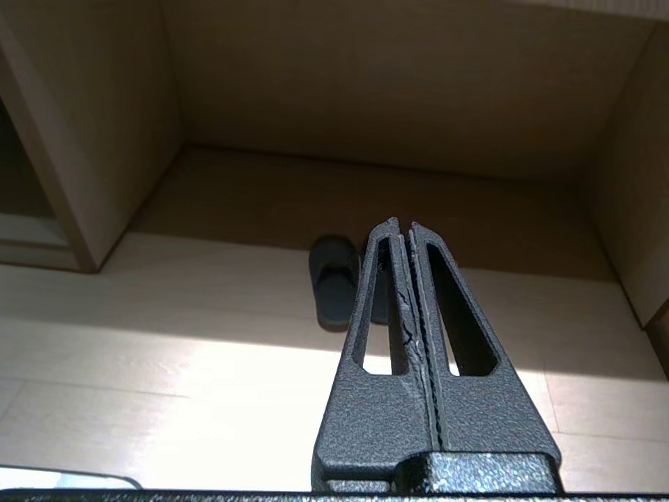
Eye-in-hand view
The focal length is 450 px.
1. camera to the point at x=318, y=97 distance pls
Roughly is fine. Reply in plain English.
47 in or so.
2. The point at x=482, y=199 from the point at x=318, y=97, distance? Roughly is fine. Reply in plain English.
Estimated: 21 in.
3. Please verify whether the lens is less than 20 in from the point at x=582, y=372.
nope
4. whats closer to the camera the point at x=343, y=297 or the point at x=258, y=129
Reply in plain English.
It looks like the point at x=343, y=297 is nearer.
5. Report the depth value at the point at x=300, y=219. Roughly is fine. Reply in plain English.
Its depth is about 44 in.
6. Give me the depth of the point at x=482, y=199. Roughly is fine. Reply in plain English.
Around 48 in.
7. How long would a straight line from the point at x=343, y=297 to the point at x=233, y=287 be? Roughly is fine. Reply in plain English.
Just about 9 in.
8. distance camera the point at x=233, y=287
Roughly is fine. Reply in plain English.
38 in from the camera.
